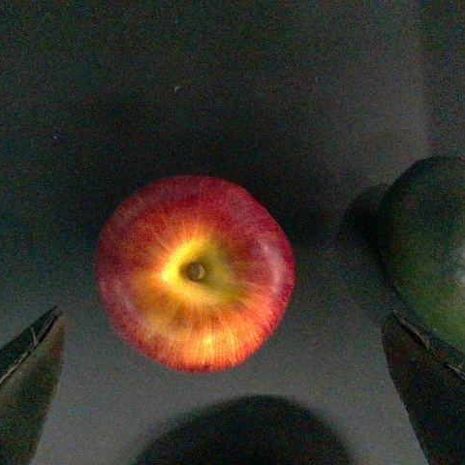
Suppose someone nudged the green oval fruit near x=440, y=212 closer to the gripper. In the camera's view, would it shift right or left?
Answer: left
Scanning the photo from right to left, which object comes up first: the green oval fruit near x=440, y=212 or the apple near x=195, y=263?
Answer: the green oval fruit
